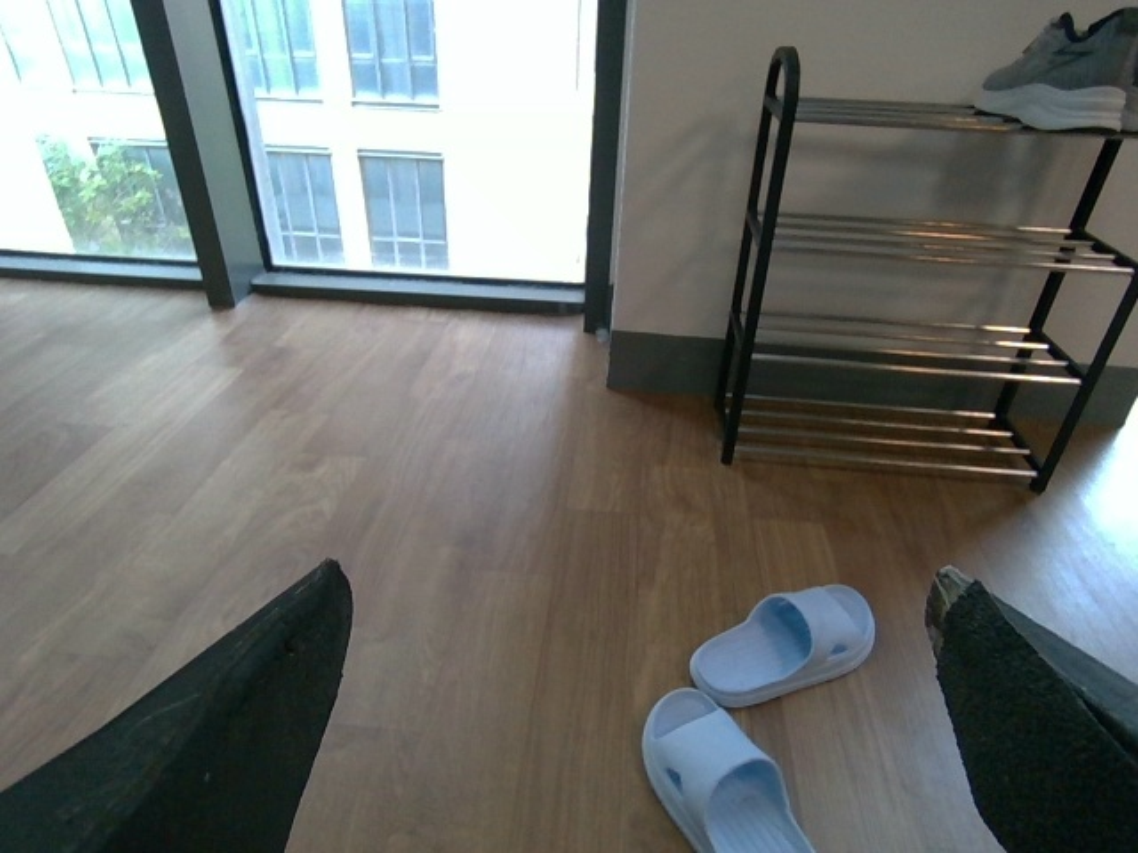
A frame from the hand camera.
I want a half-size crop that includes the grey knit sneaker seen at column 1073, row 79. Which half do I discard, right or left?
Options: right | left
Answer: left
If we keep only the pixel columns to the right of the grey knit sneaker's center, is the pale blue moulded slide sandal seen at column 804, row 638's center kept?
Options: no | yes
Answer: no
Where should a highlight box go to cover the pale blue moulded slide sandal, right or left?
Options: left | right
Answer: right
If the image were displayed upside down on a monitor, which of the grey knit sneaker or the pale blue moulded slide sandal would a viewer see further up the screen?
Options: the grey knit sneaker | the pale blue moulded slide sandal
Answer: the pale blue moulded slide sandal
